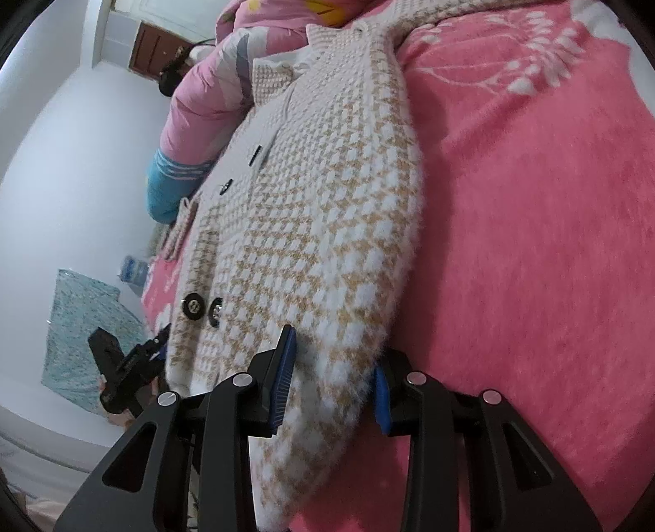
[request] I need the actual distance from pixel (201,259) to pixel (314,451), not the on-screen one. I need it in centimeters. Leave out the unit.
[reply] 22.1
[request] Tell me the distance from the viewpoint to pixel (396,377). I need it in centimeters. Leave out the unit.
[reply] 7.8
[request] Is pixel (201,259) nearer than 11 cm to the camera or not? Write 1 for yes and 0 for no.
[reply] 0
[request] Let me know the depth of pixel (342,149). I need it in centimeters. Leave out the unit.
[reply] 14.2
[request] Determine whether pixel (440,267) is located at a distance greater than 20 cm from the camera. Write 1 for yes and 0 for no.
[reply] 0
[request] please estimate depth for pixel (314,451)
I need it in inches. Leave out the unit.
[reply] 3.4
